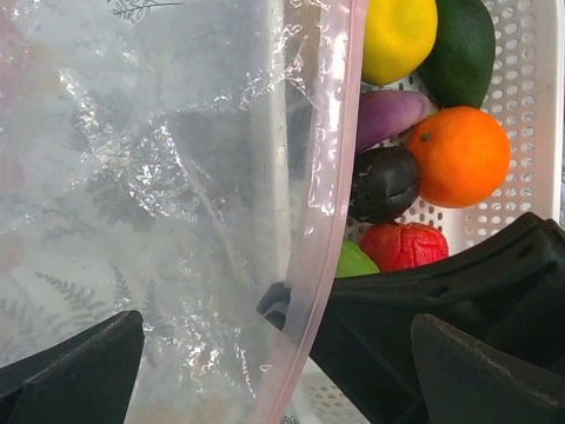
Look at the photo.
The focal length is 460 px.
### How far ahead of the fingertips, in the direction they point, is the white basket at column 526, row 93?
24.9 cm

### Which of these is nearer to the robot's fingertips: the eggplant at column 385, row 171 or the lemon?
The eggplant

### The white basket is to the right of the end effector, true? Write 1 for yes and 0 for no.
1

